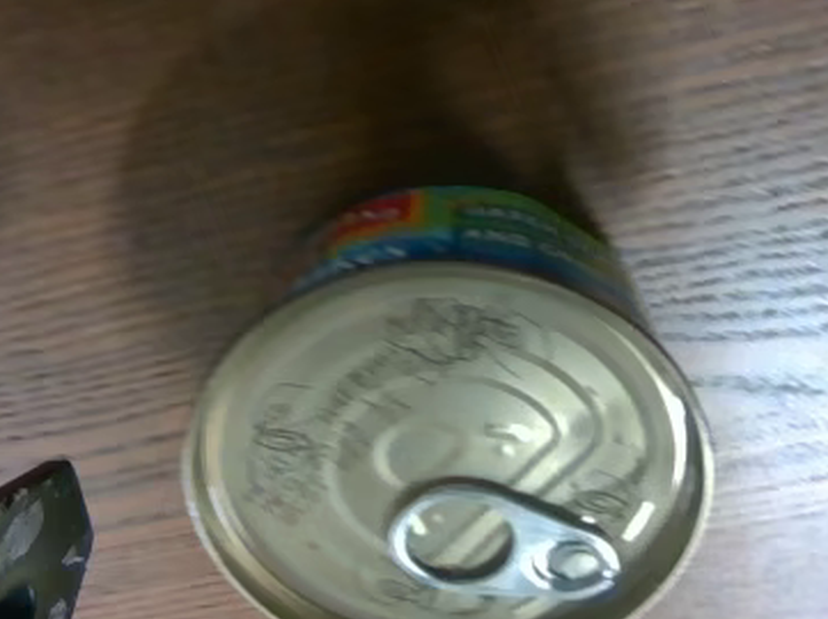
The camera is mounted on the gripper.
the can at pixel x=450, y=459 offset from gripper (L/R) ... left 0.4 cm
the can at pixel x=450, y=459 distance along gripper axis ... 1.2 cm
